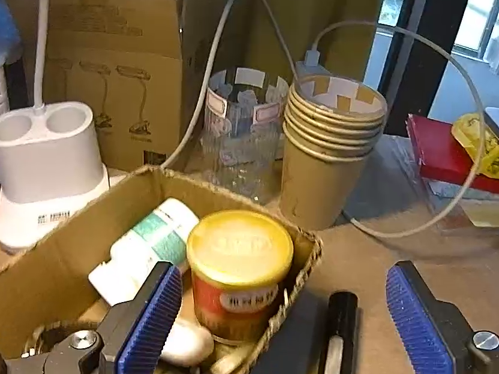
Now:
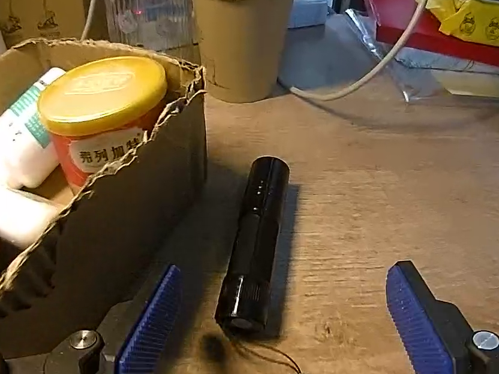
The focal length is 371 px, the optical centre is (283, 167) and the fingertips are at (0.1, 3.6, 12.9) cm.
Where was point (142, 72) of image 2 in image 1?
[274, 238]
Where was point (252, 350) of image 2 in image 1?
out of view
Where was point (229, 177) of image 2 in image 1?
[309, 299]
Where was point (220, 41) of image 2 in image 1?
[308, 187]
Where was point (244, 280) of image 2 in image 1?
out of view
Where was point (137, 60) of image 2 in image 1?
[264, 221]
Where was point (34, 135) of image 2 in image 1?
[161, 259]
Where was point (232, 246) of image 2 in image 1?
[320, 358]
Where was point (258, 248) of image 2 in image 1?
[343, 363]
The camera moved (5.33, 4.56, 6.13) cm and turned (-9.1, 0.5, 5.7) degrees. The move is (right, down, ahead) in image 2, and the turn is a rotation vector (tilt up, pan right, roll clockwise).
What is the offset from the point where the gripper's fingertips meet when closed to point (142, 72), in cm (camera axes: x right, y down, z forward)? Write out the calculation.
Same point in image 1: (274, 238)
Lens distortion: too large to triangulate
Estimated depth ≈ 14.1 cm
Right of the camera ≈ -5.8 cm
Down from the camera ≈ -3.9 cm
Offset = (right, down, depth) − fingertips = (-5.8, -3.9, 14.1) − (0.1, 3.6, 12.9) = (-5.9, -7.5, 1.2) cm
Would closing now pinch that exact spot? no
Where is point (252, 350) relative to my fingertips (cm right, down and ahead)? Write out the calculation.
Same point in image 1: out of view, so can't triangulate
Estimated depth ≈ 13.5 cm
Right of the camera ≈ -1.2 cm
Down from the camera ≈ 7.3 cm
Offset = (right, down, depth) − fingertips = (-1.2, 7.3, 13.5) − (0.1, 3.6, 12.9) = (-1.3, 3.7, 0.6) cm
Would closing now pinch that exact spot? no
